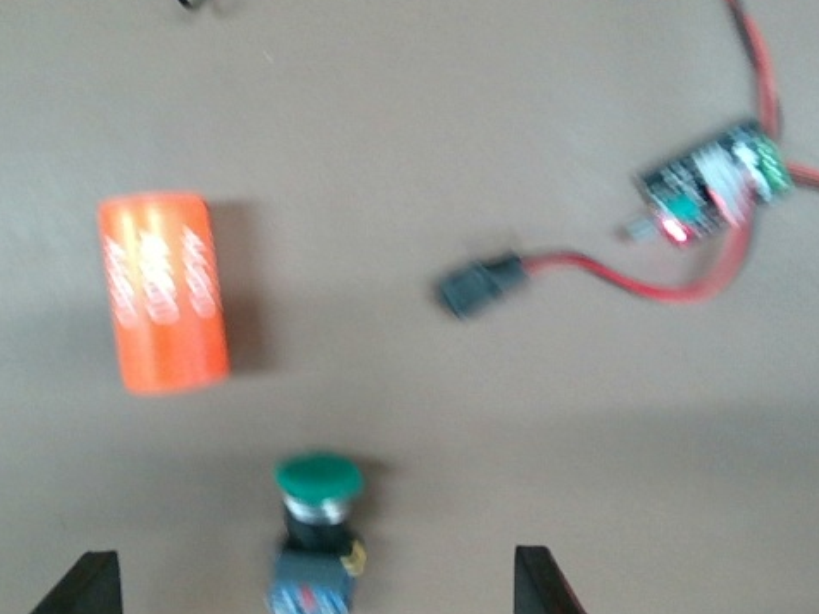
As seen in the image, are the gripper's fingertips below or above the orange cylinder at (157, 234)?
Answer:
Below
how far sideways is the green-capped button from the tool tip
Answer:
0.013 m left
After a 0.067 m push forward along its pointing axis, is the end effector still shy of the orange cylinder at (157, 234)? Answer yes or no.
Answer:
Yes
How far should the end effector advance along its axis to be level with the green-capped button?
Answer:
Around 0.129 m
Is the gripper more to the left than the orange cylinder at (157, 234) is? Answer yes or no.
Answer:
No
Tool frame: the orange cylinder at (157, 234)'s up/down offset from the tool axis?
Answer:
0.084 m up
